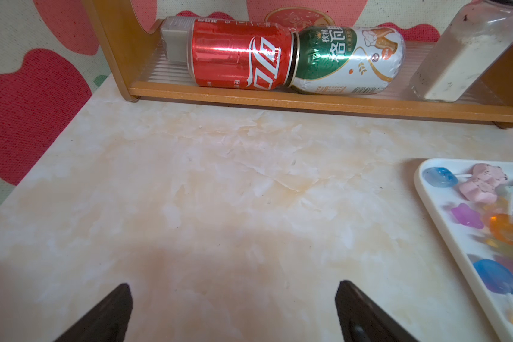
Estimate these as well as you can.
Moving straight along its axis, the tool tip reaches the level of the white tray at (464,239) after 6.5 centimeters.
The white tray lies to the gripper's right.
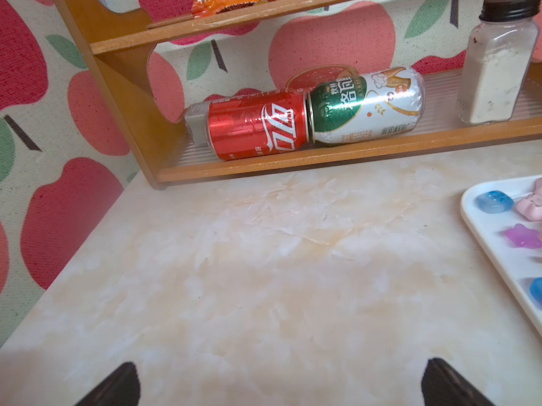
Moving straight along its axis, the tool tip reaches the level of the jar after 22.6 centimeters.
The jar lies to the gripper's right.
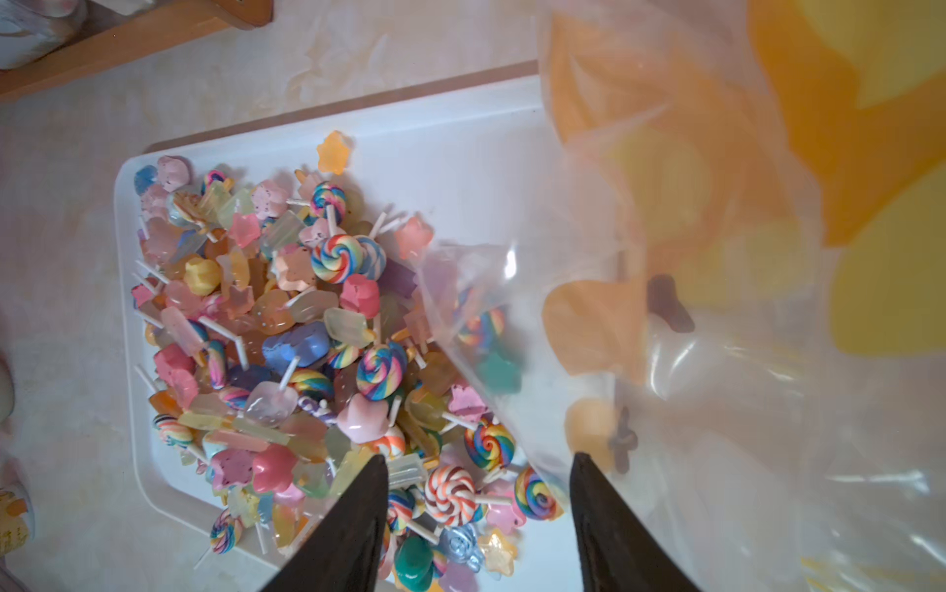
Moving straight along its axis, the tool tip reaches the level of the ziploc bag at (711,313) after 4.9 centimeters.
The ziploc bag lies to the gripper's right.
